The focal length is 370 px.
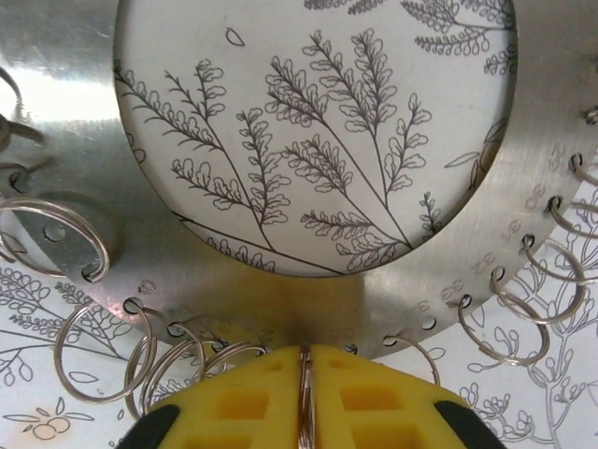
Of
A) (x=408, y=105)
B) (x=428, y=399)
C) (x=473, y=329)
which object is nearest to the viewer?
(x=428, y=399)

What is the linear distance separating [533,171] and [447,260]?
0.032 m

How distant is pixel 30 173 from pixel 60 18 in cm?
3.1

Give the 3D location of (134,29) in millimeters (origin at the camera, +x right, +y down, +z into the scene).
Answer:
(-33, -38, 70)

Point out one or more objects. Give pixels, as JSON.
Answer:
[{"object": "keyring", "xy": [199, 346]}]

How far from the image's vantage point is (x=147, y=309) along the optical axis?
0.086 meters

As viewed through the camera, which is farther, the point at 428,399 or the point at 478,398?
the point at 478,398

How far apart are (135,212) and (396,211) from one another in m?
0.061

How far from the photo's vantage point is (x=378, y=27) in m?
0.078

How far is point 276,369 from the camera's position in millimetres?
77

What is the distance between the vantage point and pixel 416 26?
0.079 meters

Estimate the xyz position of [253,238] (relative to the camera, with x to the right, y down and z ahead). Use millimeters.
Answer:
(-11, 3, 87)

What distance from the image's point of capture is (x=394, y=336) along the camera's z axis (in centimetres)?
10.0

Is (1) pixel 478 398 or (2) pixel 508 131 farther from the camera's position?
(1) pixel 478 398

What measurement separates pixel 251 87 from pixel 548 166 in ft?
0.257

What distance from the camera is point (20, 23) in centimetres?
6.7

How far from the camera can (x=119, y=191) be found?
7.7 cm

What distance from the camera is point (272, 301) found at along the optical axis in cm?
9.0
